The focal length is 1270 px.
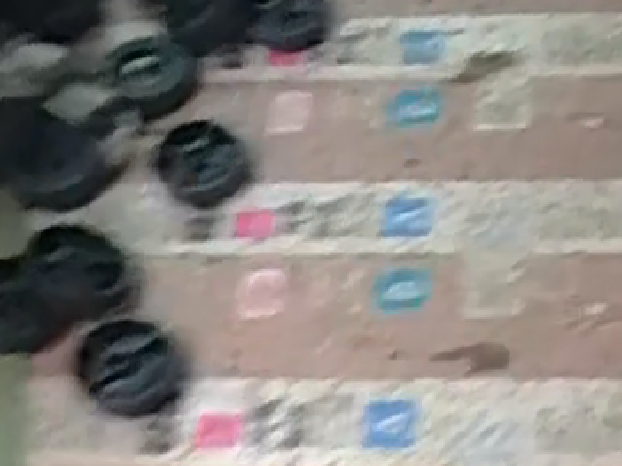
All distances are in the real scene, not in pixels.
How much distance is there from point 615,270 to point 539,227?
3.5 cm

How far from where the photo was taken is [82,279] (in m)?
0.503

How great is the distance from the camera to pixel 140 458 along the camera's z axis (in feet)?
1.553

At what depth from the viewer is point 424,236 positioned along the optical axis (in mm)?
507

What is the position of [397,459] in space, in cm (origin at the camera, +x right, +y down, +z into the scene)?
(3.1, 8.1, 45.5)

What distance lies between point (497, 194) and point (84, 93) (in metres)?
0.179

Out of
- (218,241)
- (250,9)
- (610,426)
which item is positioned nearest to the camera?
(610,426)

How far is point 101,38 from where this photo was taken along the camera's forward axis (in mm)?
602

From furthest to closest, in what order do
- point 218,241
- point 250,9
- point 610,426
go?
point 250,9 → point 218,241 → point 610,426

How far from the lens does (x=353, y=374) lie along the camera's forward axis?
0.480 m

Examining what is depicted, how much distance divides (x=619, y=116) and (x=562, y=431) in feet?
0.486

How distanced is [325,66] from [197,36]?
0.191ft

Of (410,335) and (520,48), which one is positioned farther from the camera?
(520,48)

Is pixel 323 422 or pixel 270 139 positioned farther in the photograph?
pixel 270 139

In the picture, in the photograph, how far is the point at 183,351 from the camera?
1.617ft

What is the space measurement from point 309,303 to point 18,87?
163mm

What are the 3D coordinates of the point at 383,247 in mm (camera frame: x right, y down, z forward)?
(29, 6, 508)

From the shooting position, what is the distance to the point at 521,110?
0.534m

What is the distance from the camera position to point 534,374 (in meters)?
0.463

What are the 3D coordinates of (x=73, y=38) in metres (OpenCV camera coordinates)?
(-0.106, -0.088, 0.604)

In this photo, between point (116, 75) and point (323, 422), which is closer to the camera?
point (323, 422)

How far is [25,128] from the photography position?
540mm

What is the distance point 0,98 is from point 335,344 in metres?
0.187
